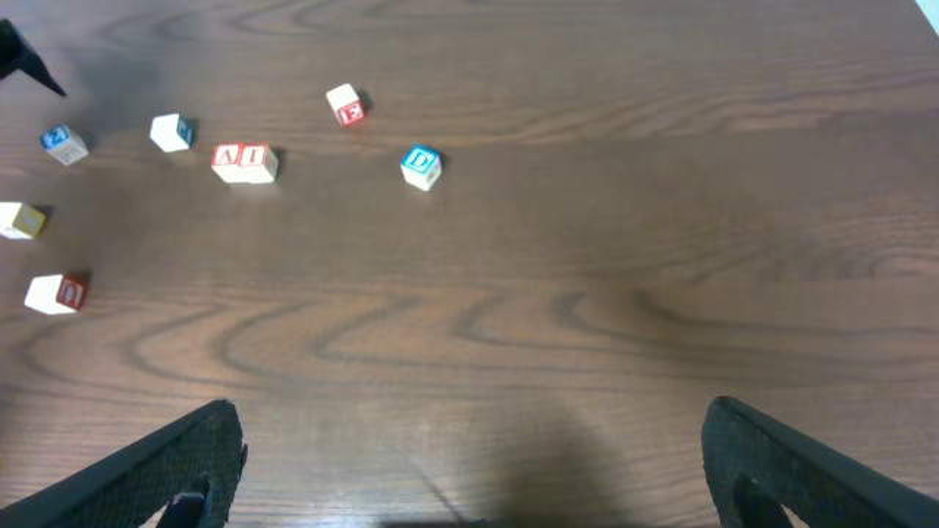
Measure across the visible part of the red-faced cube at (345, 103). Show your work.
Actual size ~ 4.1 cm
Endpoints: (337, 87), (354, 121)
Apparent size = sqrt((354 - 337)**2 + (121 - 87)**2) = 38 px
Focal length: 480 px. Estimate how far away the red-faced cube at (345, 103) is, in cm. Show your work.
Depth = focal length * actual size / apparent size = 480 * 4.1 / 38 = 51.8 cm
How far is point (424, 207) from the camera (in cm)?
50.4
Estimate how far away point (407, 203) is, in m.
0.509
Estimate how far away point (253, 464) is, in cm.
41.1
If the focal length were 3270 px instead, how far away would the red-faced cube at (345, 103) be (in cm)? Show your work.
Depth = focal length * actual size / apparent size = 3270 * 4.1 / 38 = 352.8 cm
